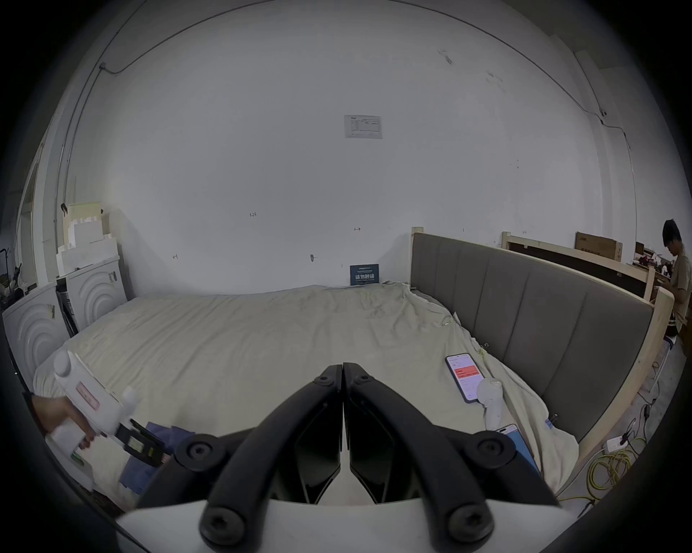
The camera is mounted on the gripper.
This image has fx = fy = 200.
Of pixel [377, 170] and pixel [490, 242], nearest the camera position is pixel [377, 170].
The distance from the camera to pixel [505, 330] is 41.8 cm.
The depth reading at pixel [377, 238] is 119.5 cm.
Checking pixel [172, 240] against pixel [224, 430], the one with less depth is pixel [224, 430].
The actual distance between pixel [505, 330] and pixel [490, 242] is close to 115.3 cm.
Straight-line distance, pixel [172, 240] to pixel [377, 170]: 142.5 cm.
